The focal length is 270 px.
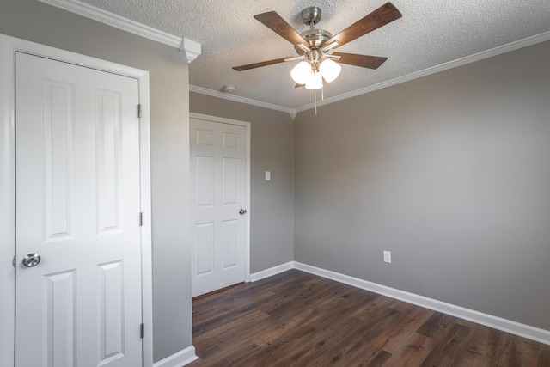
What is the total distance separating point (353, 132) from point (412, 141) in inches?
27.9

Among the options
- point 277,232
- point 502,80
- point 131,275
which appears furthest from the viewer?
point 277,232

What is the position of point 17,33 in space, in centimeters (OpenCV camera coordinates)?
(-134, -78, 139)

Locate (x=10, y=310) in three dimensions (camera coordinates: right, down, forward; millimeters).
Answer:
(-1348, 649, 1362)

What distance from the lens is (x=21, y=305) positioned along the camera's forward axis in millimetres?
1394

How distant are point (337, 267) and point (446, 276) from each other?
124 cm

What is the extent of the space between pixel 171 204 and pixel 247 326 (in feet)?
4.38

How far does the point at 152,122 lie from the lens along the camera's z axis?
71.6 inches

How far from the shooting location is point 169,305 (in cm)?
190

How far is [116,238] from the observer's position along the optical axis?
168 cm

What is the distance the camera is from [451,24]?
182 centimetres

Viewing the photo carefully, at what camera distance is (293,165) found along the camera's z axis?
3990 millimetres

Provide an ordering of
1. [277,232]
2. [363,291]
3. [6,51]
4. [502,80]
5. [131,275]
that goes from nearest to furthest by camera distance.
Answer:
[6,51] < [131,275] < [502,80] < [363,291] < [277,232]

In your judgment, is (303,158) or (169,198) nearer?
(169,198)

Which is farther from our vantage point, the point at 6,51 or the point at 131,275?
the point at 131,275

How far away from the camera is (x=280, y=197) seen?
3824 mm

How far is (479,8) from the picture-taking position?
165 centimetres

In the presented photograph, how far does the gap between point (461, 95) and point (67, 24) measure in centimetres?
304

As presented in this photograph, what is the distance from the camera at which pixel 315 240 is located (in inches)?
145

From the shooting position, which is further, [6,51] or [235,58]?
[235,58]

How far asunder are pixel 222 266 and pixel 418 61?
9.80 feet

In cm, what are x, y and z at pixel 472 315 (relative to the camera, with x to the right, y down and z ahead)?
(177, 119, 240)

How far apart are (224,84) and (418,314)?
3.04 metres
